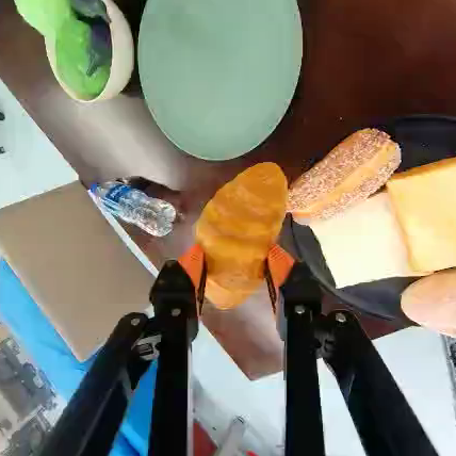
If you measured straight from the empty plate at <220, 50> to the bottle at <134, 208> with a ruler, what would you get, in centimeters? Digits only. 28.5
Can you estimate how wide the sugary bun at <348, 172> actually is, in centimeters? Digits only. 6.1
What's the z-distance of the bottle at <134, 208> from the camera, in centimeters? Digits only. 45.5
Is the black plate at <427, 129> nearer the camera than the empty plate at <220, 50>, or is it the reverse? black plate
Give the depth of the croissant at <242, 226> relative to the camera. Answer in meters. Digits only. 0.166
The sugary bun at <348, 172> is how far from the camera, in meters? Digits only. 0.258
